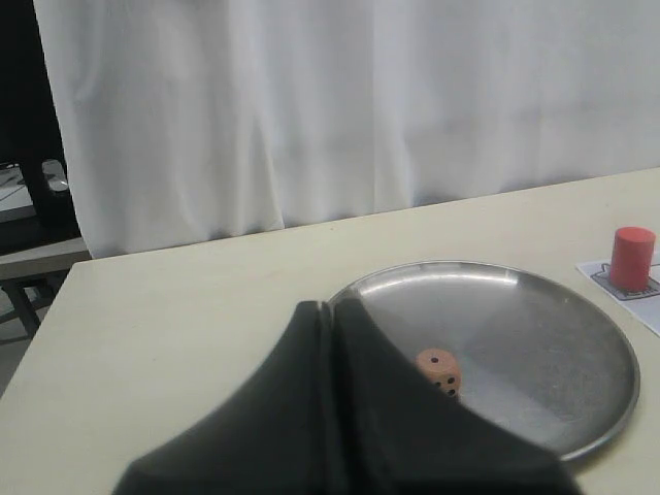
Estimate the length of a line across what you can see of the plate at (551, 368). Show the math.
Real size ≈ 24.3 cm
Opposite edges: (394, 268), (627, 418)
Size in pixels = √((627 − 394)² + (418 − 268)²) = 277 px
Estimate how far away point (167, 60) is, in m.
0.583
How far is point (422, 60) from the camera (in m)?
0.650
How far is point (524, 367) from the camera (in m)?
0.400
